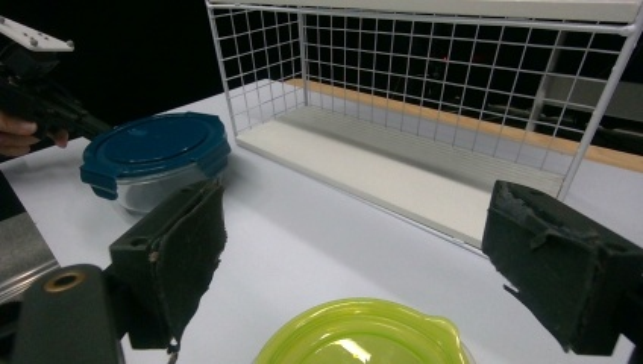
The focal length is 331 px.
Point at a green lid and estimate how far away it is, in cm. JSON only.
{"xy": [364, 333], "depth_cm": 17.0}
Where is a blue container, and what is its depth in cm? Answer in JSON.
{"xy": [154, 149], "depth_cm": 34.7}
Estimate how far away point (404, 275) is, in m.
0.278
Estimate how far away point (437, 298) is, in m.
0.257
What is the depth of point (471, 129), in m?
0.501
